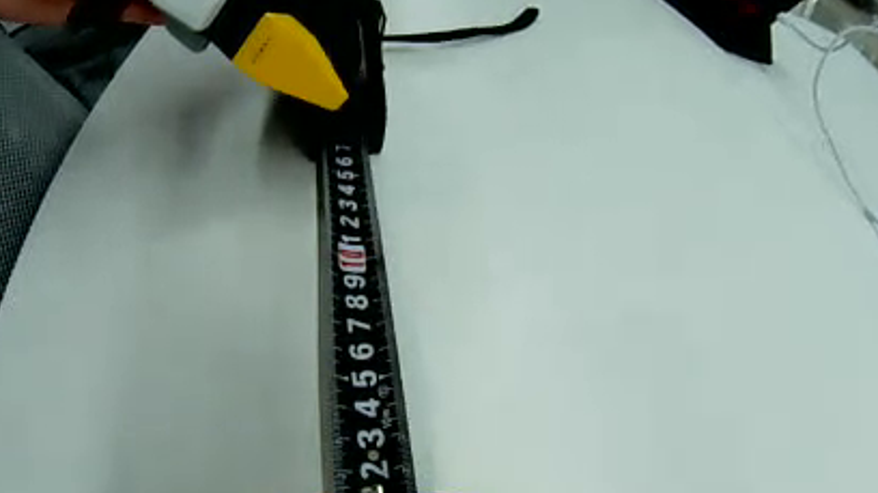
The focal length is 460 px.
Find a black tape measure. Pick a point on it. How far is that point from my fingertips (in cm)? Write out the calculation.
Where the fingertips would meet: pixel (394, 482), depth ≈ 12.5 cm
Black tape measure: pixel (369, 457), depth ≈ 11.7 cm
Forward = object depth − fingertip depth = 11.7 − 12.5 = -0.8 cm
Right of the fingertips ≈ -0.7 cm
Down from the fingertips ≈ -1.2 cm
Distance = √(forward² + right² + down²) = √((-0.8)² + (-0.7)² + (-1.2)²) = 1.6 cm
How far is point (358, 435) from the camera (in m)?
0.121
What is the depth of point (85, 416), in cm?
15.3
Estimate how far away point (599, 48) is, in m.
0.284
